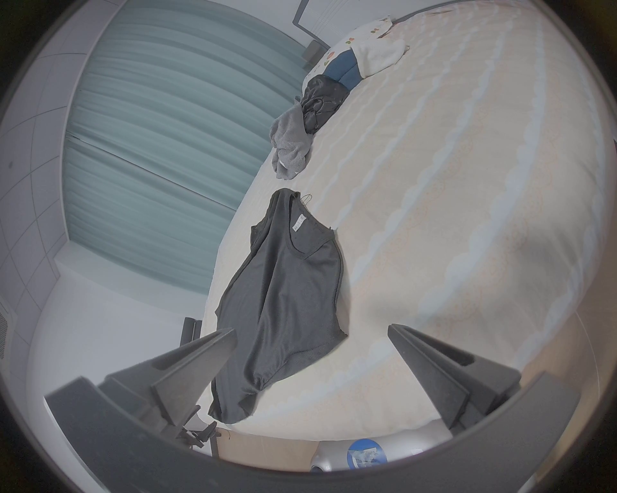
1. What's the depth of the point at column 240, row 222 in this frame?
Options: 0.453 m | 0.912 m
0.912 m
2. How much further from the camera does the point at column 183, row 197 appear to be than the point at column 211, row 291?
Options: 0.772 m | 0.469 m | 0.173 m | 0.285 m
0.469 m
3. Which one is less deep in the scene, the point at column 221, row 350 or the point at column 281, row 398?
Options: the point at column 221, row 350 | the point at column 281, row 398
the point at column 221, row 350
